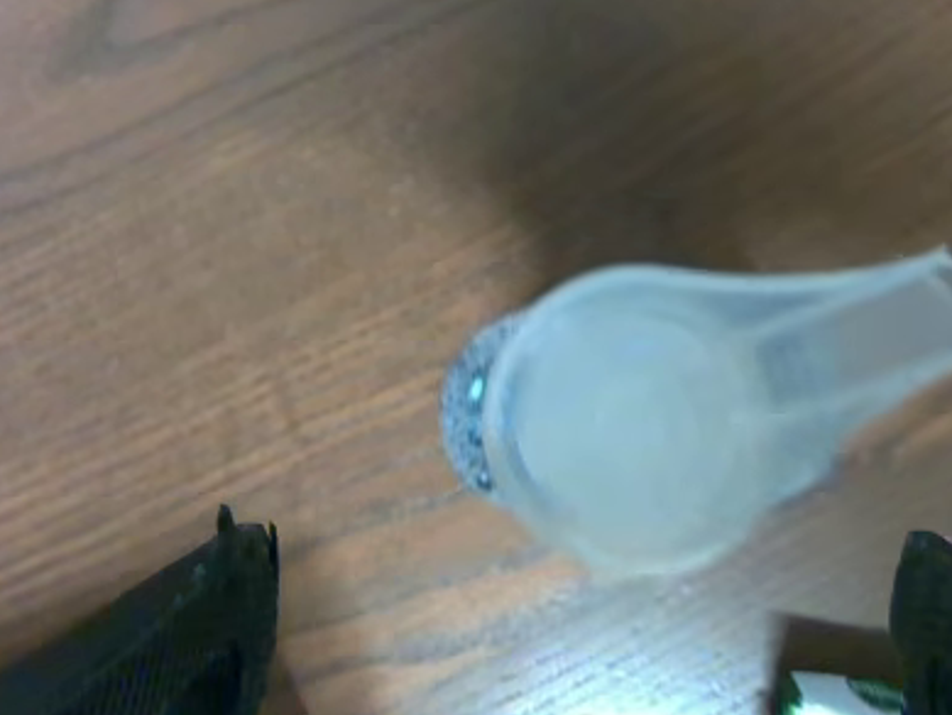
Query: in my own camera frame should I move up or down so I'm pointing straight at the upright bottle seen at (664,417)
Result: Up
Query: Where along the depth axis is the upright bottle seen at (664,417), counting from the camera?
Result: 9.0 centimeters
